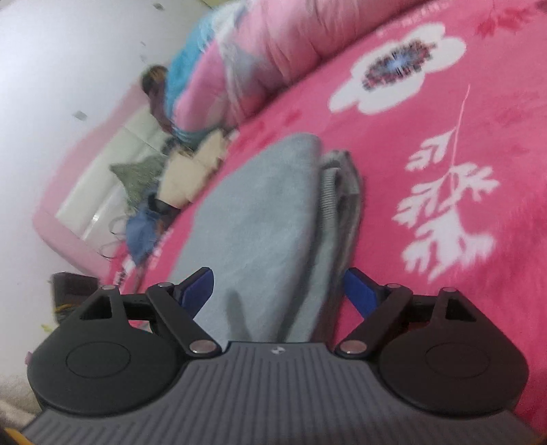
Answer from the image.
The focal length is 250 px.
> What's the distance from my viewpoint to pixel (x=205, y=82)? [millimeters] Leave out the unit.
640
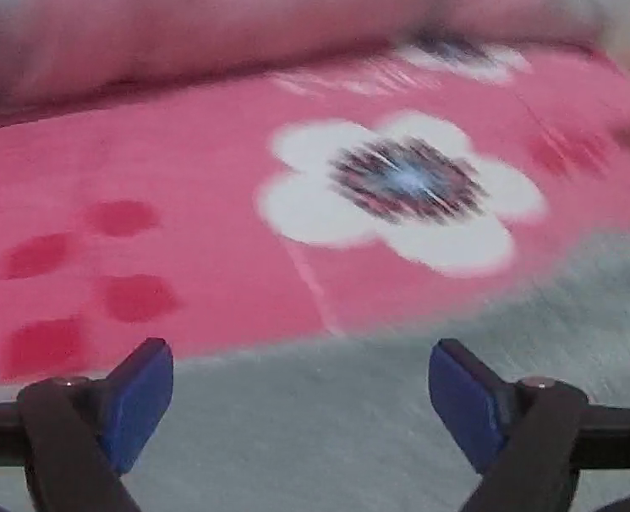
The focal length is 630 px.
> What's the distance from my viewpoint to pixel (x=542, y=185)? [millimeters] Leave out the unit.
531
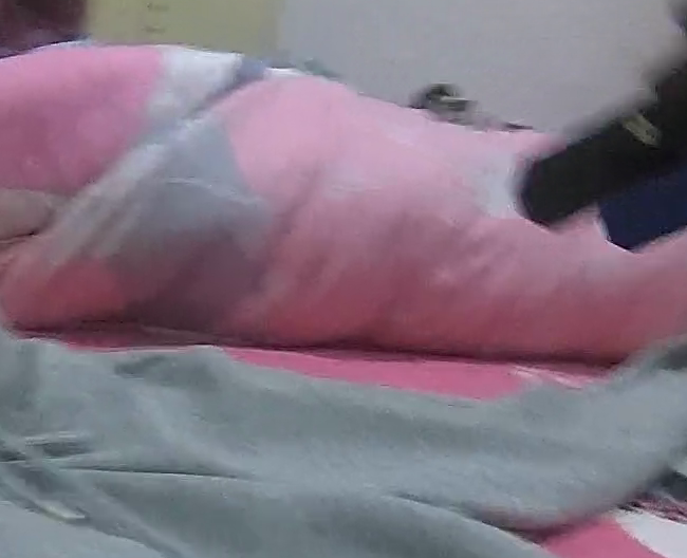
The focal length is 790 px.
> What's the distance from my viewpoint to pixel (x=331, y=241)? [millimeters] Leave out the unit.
659
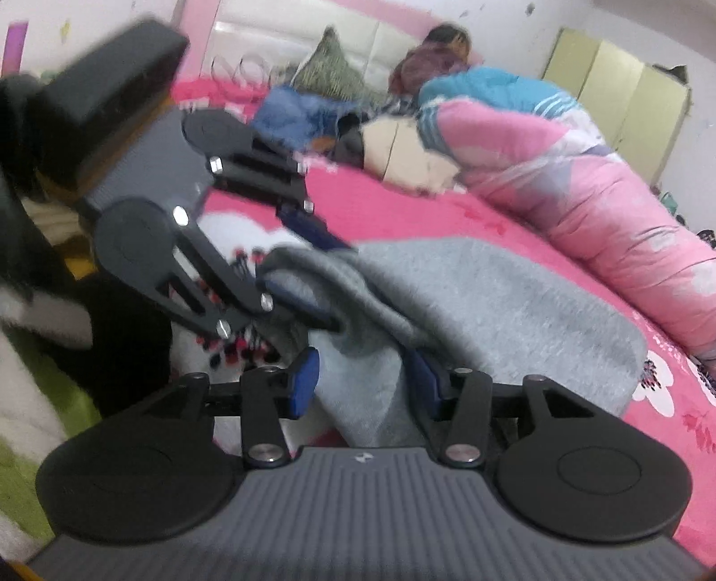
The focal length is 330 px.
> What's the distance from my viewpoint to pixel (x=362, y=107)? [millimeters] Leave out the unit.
680
